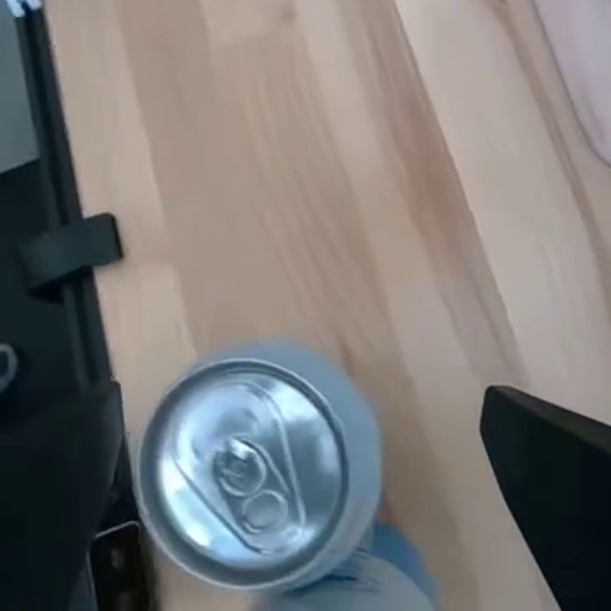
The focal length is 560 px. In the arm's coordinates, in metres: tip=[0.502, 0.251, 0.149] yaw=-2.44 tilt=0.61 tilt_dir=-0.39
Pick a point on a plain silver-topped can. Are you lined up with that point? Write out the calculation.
Plain silver-topped can: at (258, 482)
Spot straight below the gripper: (330, 399)
Error right in the picture ≈ -0.018 m
Error up in the picture ≈ -0.019 m
Picture right, in the arm's axes = (cos(yaw), sin(yaw)) = (cos(-2.44), sin(-2.44)) = (-0.764, -0.645)
Picture up, in the arm's axes = (-sin(yaw), cos(yaw)) = (0.645, -0.764)
Move = error right × picture right + error up × picture up = -0.018 × (-0.764, -0.645) + (-0.019) × (0.645, -0.764) = (0.001, 0.026) m
Target = tip + move = (0.502, 0.251) + (0.001, 0.026) = (0.503, 0.277) m
Length of the move = √(0.001² + 0.026²) = 0.026 m
Lined up (within 0.02 m)? 0.026 ≥ 0.02, so no
